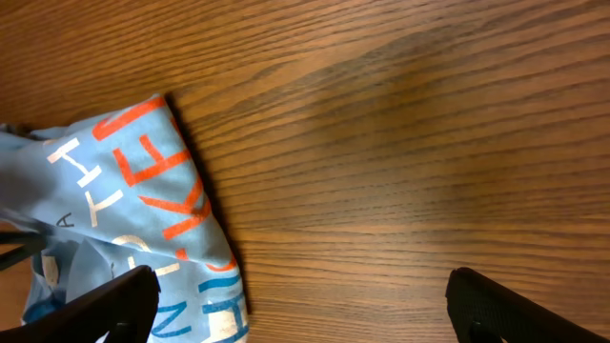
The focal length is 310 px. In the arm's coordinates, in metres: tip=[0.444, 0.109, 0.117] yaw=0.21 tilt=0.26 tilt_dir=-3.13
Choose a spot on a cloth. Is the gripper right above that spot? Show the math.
Cloth: at (100, 177)
Spot straight below the gripper: (350, 157)
Error right in the picture ≈ -0.175 m
Error up in the picture ≈ -0.021 m
Picture right, in the arm's axes = (cos(yaw), sin(yaw)) = (cos(0.21), sin(0.21)) = (0.978, 0.208)
Picture up, in the arm's axes = (-sin(yaw), cos(yaw)) = (-0.208, 0.978)
Move = error right × picture right + error up × picture up = -0.175 × (0.978, 0.208) + (-0.021) × (-0.208, 0.978) = (-0.167, -0.057) m
Goal = tip + move = (0.444, 0.109) + (-0.167, -0.057) = (0.277, 0.052) m
Distance to move = √((-0.167)² + (-0.057)²) = 0.176 m
Lined up (within 0.02 m)? 0.176 ≥ 0.02, so no
